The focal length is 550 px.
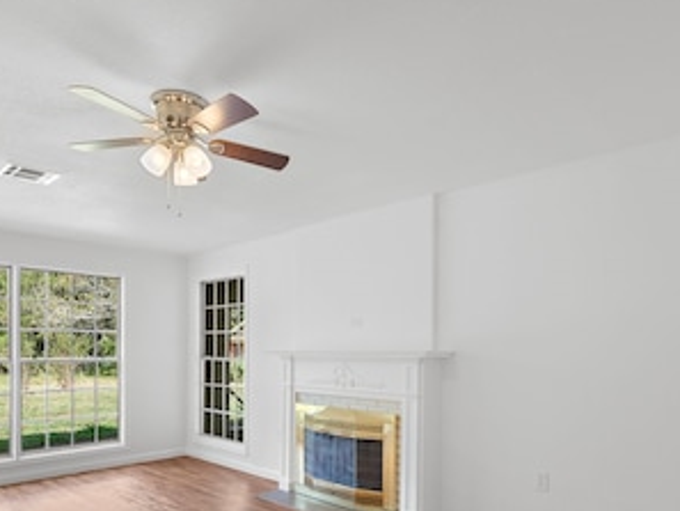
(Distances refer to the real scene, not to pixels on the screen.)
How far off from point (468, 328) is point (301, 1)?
8.72 ft

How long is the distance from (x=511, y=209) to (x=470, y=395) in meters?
1.35

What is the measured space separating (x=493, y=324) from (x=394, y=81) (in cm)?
198

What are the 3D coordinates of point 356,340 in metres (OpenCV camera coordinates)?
(0.15, 0.80, 4.84)

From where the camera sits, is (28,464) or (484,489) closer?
(484,489)

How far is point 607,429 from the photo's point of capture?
320 cm

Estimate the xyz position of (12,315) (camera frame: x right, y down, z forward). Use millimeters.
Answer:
(-3312, 667, 5647)

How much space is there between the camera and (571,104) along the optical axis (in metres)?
2.82

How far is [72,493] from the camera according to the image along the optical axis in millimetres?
4846

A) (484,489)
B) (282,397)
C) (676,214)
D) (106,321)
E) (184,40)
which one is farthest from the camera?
(106,321)

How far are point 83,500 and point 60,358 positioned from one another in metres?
1.83

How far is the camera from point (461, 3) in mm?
2060

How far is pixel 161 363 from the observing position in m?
6.63

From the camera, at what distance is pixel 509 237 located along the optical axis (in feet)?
12.8

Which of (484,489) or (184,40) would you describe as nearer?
(184,40)

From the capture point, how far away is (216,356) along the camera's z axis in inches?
259

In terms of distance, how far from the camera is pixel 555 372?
3.50 m

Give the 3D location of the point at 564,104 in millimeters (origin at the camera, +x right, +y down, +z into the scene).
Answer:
(1095, -692, 2820)

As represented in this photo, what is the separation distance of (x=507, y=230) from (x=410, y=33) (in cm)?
202

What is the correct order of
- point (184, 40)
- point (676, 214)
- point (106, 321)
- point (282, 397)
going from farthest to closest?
point (106, 321) → point (282, 397) → point (676, 214) → point (184, 40)

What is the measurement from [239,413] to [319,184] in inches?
126

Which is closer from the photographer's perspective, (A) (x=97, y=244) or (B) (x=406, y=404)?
(B) (x=406, y=404)

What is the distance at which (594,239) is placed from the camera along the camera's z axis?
3463 mm
